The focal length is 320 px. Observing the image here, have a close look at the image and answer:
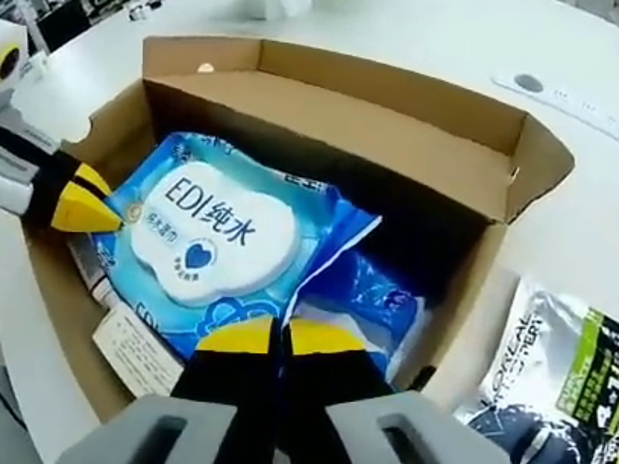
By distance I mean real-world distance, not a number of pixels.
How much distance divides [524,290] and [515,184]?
77mm

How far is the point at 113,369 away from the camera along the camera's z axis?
12.7 centimetres

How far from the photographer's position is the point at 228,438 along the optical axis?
0.055 meters

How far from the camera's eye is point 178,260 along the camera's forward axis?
0.152 m

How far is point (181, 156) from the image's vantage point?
0.657 ft

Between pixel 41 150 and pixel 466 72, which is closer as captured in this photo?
pixel 41 150

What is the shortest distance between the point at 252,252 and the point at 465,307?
0.095 meters

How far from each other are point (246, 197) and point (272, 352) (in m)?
0.093

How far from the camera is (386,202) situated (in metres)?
0.145

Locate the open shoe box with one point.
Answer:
(461,146)

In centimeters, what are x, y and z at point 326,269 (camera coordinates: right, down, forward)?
(0.8, 1.7, 14.6)

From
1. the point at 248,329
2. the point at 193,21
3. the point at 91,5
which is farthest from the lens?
the point at 91,5

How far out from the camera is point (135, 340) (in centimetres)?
12.9

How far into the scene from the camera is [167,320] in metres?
0.138

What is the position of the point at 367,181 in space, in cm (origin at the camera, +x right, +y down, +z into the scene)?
(2.7, -2.3, 14.5)

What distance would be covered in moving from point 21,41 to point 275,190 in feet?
0.628

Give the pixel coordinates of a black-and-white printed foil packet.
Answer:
[568,402]

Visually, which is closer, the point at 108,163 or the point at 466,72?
the point at 108,163

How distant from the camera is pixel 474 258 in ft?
0.362
